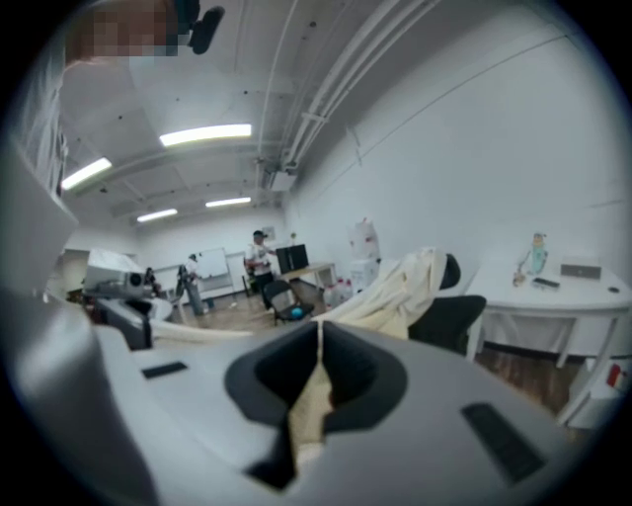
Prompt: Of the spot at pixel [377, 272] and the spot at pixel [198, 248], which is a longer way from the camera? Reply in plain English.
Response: The spot at pixel [198, 248], it's more distant.

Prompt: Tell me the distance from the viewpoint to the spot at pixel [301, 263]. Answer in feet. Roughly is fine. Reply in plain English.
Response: The spot at pixel [301, 263] sits about 10 ft away.

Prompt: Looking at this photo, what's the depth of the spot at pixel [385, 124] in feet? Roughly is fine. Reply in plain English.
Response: 4 ft, roughly.

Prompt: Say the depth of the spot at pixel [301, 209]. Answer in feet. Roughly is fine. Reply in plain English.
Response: Roughly 13 ft.

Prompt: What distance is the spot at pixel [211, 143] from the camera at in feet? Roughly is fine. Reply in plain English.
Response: Roughly 7 ft.

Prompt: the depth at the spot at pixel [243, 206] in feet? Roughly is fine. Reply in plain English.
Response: 16 ft from the camera.

